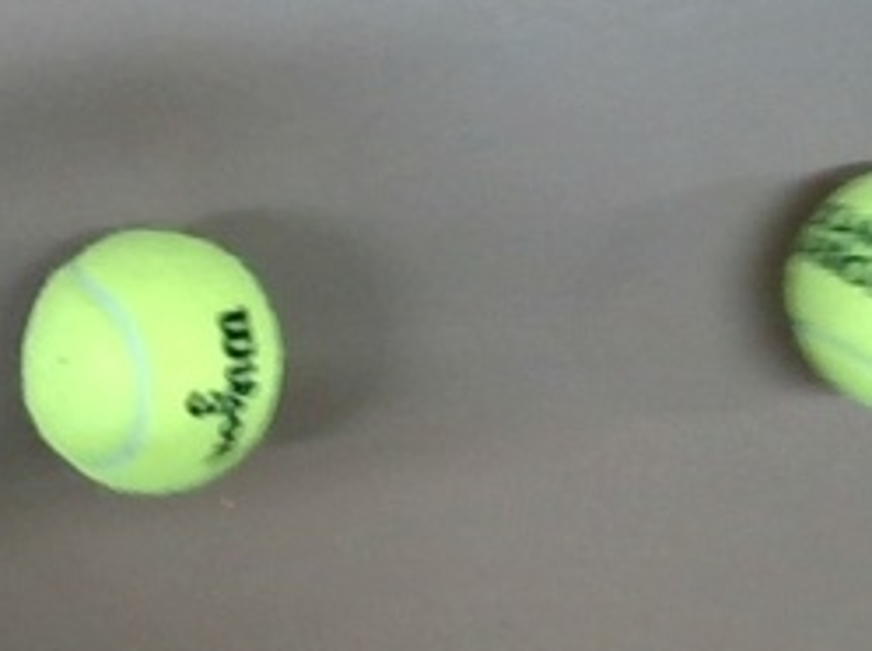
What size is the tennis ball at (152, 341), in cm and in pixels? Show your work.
Physical size ≈ 6.5 cm
Opposite edges: (152, 232), (152, 491)
Size in pixels = 491 − 232 = 259 px
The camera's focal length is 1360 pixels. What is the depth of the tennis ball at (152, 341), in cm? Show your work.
Depth = focal length × physical size ÷ size in pixels = 1360 × 6.5 ÷ 259 = 34.1 cm
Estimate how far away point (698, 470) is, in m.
0.400
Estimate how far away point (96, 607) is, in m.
0.404
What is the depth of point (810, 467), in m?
0.401
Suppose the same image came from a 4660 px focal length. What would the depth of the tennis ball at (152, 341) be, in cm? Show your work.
Depth = focal length × physical size ÷ size in pixels = 4660 × 6.5 ÷ 259 = 116.9 cm
